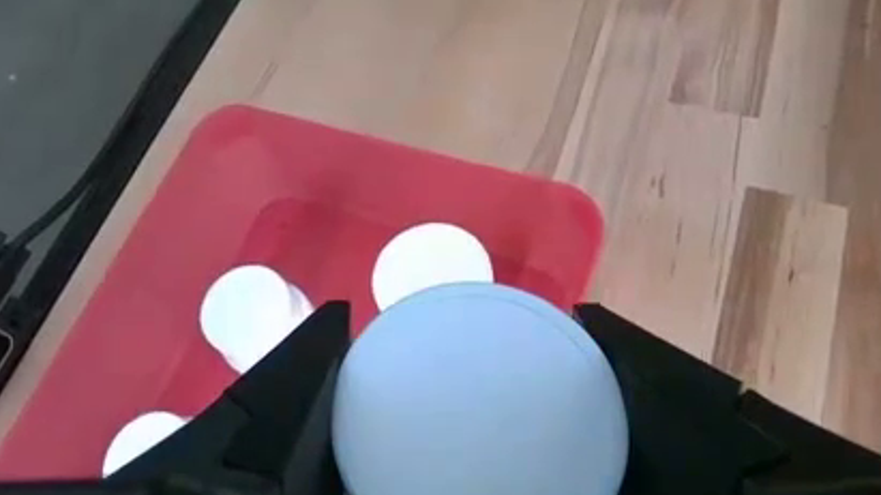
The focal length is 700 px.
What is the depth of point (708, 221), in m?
0.32
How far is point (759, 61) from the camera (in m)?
0.36
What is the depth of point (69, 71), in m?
1.64
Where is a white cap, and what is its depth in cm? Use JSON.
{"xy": [434, 253], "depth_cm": 26.4}
